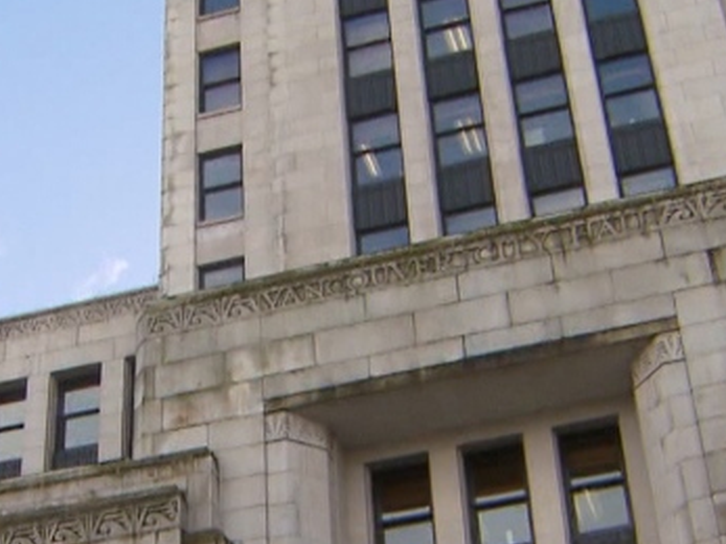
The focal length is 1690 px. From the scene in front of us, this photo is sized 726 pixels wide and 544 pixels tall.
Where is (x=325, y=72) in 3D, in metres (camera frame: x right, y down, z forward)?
(-0.90, -4.78, 40.24)

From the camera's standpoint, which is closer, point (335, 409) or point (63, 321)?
point (335, 409)

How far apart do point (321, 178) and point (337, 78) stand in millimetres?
2984

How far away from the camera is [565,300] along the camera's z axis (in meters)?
27.0

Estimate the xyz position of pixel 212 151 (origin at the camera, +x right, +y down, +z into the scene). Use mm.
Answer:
(-3759, -3003, 41928)

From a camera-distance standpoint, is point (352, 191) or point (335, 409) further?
point (352, 191)

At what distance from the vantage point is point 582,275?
2721cm

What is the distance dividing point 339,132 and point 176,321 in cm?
1132

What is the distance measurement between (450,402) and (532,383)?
1.33m

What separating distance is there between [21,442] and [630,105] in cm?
1713

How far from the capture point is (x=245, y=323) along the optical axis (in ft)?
93.6

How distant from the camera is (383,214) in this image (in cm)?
3839

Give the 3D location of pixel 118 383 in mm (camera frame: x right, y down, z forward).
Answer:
(-6161, 2813, 42397)

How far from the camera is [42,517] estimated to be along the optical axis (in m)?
25.8

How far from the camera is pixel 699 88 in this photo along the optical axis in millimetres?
38114

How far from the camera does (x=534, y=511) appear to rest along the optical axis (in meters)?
26.8

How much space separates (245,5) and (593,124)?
34.8ft

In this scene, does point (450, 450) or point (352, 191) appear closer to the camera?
point (450, 450)

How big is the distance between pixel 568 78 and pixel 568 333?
1415 centimetres

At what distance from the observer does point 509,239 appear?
27.9 meters

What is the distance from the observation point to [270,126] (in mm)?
40406
